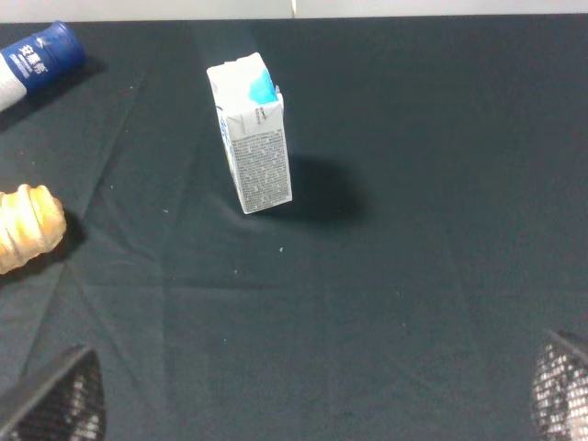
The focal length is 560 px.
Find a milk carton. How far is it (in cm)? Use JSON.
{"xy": [253, 138], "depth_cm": 41.1}
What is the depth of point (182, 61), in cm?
62.1
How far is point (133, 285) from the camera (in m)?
0.440
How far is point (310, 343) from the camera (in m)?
0.401
